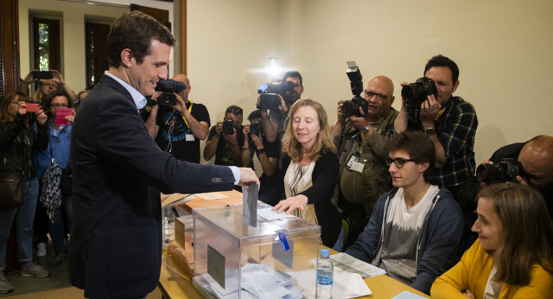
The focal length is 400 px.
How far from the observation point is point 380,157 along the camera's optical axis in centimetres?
269

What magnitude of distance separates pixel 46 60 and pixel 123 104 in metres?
6.24

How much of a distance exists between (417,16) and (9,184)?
3578 mm

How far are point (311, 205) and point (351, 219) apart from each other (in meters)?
0.52

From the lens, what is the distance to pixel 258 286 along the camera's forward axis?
1360 millimetres

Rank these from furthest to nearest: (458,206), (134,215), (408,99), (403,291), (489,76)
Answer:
1. (489,76)
2. (408,99)
3. (458,206)
4. (403,291)
5. (134,215)

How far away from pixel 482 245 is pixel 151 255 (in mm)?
1236

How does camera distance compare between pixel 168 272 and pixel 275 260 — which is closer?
pixel 275 260

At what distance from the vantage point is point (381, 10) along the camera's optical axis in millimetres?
3719

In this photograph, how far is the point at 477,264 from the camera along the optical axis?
62.2 inches

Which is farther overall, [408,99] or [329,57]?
[329,57]

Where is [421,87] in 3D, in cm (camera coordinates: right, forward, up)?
(83, 228, 36)

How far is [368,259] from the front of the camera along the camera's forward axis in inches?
82.9

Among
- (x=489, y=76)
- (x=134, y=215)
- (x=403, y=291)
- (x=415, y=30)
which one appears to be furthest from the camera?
(x=415, y=30)

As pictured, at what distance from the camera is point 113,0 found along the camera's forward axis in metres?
4.42

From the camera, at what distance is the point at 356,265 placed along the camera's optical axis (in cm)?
176

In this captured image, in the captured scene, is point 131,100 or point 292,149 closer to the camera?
point 131,100

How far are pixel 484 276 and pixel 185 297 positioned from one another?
1.17 metres

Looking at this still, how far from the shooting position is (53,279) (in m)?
3.34

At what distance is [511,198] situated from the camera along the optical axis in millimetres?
1474

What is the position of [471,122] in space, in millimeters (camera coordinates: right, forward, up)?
(1137, 2309, 159)

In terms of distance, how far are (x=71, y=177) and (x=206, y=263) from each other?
262 centimetres

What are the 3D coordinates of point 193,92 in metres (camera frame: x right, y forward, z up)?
(-0.98, 4.69, 0.67)
